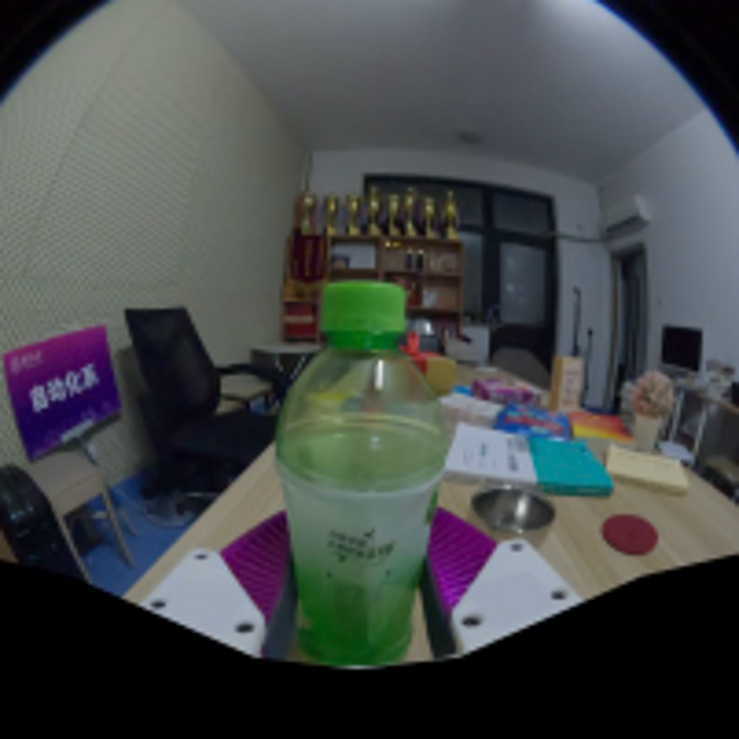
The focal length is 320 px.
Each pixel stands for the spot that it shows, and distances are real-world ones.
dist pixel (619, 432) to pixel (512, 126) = 3.09m
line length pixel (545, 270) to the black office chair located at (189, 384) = 3.60m
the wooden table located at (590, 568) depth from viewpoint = 0.20m
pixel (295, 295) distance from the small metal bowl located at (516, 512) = 3.02m
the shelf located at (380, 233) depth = 3.02m
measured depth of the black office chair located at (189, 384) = 1.25m
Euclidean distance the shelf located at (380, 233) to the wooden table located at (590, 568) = 3.22m
